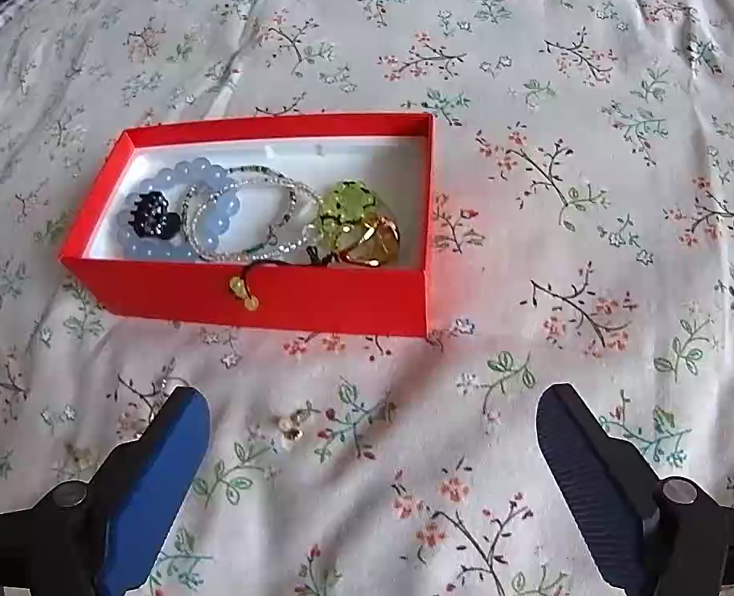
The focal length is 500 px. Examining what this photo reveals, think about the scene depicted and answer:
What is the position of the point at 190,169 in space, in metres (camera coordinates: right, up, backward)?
(-0.093, 0.067, -0.244)

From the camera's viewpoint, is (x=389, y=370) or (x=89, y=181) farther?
(x=89, y=181)

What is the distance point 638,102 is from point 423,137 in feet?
0.541

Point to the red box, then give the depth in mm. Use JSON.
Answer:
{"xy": [284, 299], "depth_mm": 210}

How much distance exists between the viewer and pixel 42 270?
26.8cm

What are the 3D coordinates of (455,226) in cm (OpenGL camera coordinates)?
(4.6, 3.7, -25.4)

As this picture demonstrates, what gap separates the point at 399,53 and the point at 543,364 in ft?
0.780

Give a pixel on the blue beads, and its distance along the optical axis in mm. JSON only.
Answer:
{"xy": [204, 210], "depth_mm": 230}

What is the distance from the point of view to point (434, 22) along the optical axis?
32.3 centimetres

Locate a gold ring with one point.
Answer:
[373,242]

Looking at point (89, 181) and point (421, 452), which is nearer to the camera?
point (421, 452)

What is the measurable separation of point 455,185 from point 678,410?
6.53 inches

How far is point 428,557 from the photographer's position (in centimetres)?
17.3

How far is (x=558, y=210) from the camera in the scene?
24.8 centimetres

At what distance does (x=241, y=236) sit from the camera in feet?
0.745

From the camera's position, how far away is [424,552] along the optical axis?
174 millimetres

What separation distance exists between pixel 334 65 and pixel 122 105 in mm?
175

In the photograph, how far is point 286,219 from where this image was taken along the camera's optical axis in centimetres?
22.4

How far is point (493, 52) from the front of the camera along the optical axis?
0.308 meters
